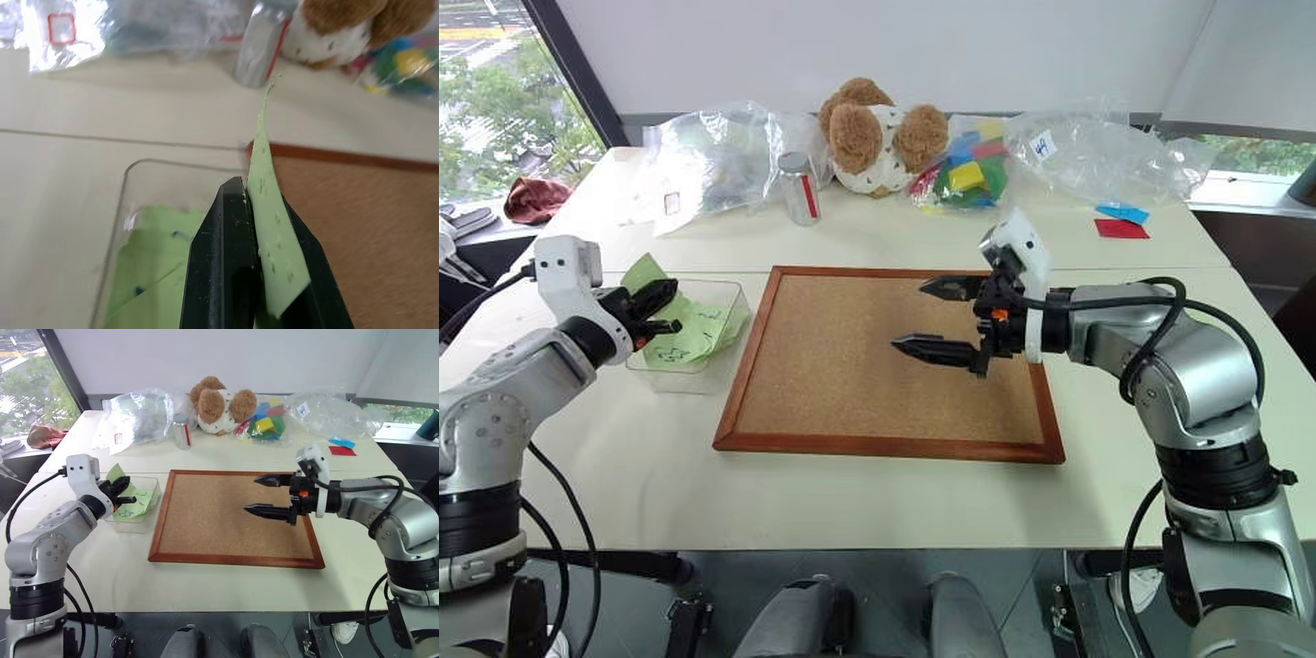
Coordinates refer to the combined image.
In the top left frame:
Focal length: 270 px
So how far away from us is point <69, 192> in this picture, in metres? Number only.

0.215

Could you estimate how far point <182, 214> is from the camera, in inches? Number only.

7.8

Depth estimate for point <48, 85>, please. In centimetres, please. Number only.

29.2

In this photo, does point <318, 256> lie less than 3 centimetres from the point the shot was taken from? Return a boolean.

false

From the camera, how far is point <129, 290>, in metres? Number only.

0.156

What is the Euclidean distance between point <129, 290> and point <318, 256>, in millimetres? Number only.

131

